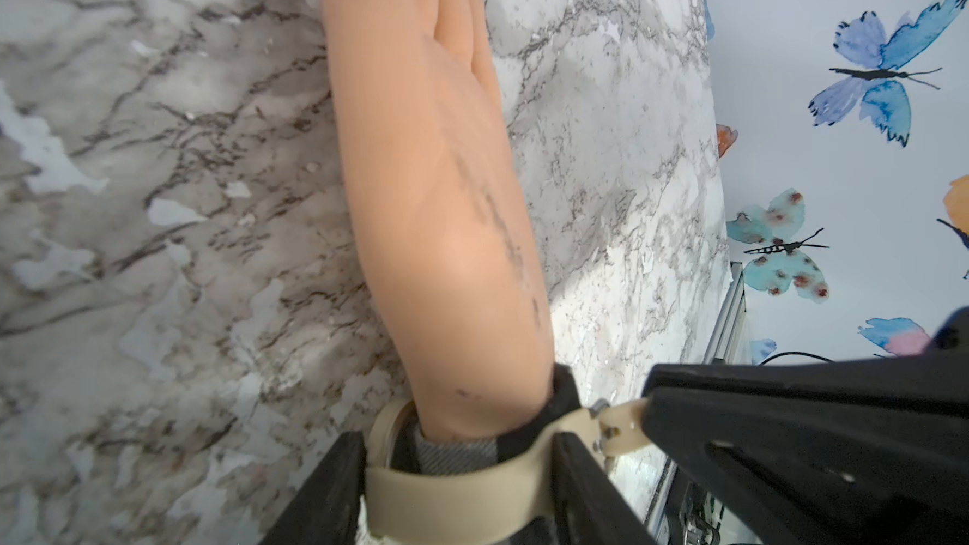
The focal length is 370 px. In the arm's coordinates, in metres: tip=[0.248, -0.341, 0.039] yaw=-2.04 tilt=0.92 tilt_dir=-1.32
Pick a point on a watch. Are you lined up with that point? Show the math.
Watch: at (449, 496)
Where the gripper would land, going straight down: (450, 447)
Error right in the picture ≈ -0.017 m
Error up in the picture ≈ 0.002 m
Picture right, in the arm's axes = (cos(yaw), sin(yaw)) = (cos(-2.04), sin(-2.04)) = (-0.452, -0.892)
Picture up, in the arm's axes = (-sin(yaw), cos(yaw)) = (0.892, -0.452)
Move = error right × picture right + error up × picture up = -0.017 × (-0.452, -0.892) + 0.002 × (0.892, -0.452) = (0.009, 0.014) m
Goal = tip + move = (0.248, -0.341) + (0.009, 0.014) = (0.257, -0.327) m
Distance to move = √(0.009² + 0.014²) = 0.017 m
Lined up (within 0.02 m)? 0.017 < 0.02, so yes
